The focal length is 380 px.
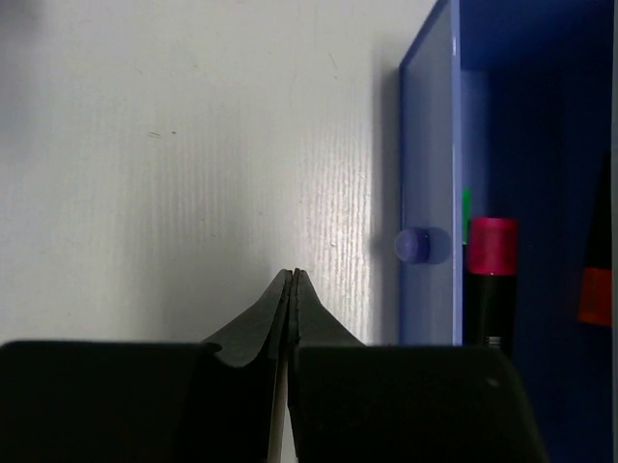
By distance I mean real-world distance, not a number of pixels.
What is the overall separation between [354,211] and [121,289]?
14.5 centimetres

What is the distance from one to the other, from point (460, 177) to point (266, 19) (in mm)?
159

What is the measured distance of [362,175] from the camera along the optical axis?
23.0 cm

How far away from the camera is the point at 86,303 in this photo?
21.8 centimetres

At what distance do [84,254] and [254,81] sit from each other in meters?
0.143

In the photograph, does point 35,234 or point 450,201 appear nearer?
point 450,201

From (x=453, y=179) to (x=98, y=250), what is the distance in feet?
0.643

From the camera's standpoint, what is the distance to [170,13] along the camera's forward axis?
0.226 metres

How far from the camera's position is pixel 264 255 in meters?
0.225

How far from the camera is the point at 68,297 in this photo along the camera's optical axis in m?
0.217

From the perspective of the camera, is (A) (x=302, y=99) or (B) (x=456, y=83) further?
(A) (x=302, y=99)

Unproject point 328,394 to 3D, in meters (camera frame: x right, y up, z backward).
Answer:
(0.002, -0.013, -0.031)

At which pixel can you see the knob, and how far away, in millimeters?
(422, 246), 183 millimeters

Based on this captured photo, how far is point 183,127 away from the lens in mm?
224

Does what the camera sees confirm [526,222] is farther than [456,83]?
Yes

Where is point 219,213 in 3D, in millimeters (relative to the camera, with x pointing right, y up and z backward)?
(-53, 14, -224)

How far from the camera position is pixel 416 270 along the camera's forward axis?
0.200 meters

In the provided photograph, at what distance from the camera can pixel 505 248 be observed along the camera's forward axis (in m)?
0.208
